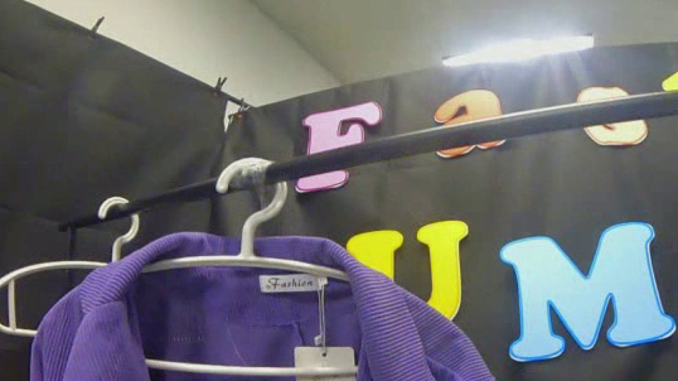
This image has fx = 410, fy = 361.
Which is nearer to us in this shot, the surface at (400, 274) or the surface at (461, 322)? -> Closer: the surface at (461, 322)
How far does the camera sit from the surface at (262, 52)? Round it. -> Depth: 271 centimeters.
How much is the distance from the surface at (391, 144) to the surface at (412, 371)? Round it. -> I get 19 centimeters.
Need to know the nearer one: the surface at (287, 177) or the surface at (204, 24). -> The surface at (287, 177) is nearer the lens.
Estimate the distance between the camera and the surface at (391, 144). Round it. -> That's 28 centimeters.
